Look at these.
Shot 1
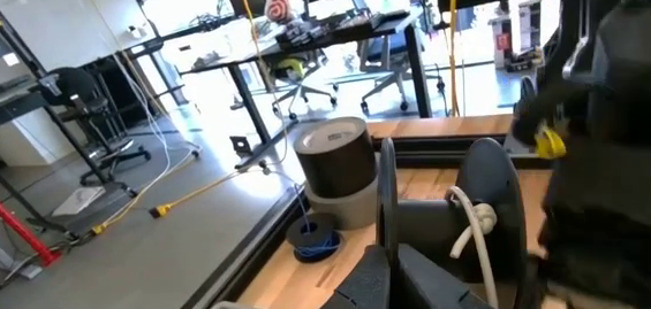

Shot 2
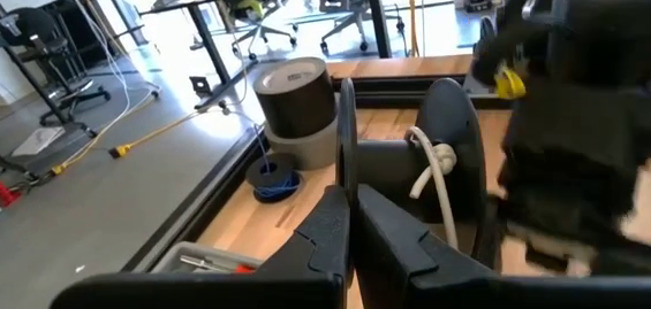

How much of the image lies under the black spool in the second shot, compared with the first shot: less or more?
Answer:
more
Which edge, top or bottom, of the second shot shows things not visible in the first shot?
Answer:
bottom
